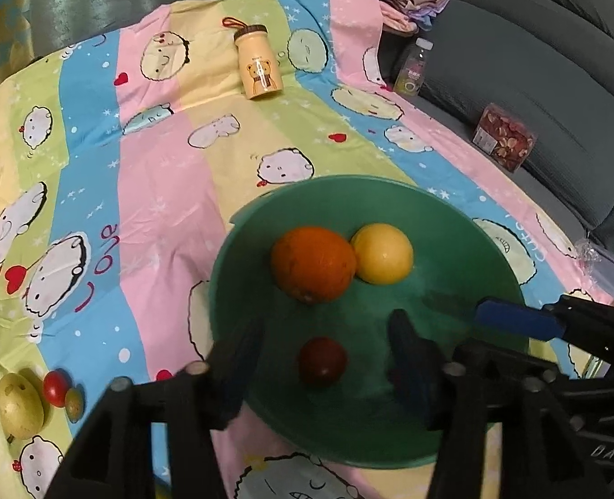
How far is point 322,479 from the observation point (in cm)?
12.1

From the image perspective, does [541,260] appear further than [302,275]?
Yes

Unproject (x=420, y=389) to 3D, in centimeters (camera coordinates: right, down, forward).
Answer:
(3.3, 4.2, 7.0)

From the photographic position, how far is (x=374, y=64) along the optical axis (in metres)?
0.563

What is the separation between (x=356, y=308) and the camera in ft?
0.735

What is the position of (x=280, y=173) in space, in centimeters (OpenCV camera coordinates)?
(-3.1, -8.7, 31.1)

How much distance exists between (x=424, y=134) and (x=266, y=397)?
48.6 cm

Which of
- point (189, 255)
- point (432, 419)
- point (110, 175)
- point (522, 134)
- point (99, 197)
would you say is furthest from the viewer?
point (522, 134)

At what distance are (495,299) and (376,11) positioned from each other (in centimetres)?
64.8

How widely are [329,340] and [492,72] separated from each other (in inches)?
26.44

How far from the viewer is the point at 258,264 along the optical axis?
19.9 centimetres

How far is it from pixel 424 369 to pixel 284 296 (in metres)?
0.153

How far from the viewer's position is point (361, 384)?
185mm

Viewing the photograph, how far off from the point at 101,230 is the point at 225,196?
0.489ft

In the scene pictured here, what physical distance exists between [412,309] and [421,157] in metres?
0.267

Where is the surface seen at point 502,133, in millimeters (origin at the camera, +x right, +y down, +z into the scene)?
(384, -232, 414)

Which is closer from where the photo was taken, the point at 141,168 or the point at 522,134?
the point at 141,168

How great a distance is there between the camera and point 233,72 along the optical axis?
0.434m

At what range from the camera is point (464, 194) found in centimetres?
34.3

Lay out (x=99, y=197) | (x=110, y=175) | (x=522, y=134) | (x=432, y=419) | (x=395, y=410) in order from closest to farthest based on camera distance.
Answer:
(x=432, y=419) → (x=395, y=410) → (x=99, y=197) → (x=110, y=175) → (x=522, y=134)

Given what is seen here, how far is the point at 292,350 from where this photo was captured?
19.6 cm

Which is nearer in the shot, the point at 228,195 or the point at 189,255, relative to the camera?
the point at 189,255

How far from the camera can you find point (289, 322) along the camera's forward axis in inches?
8.25
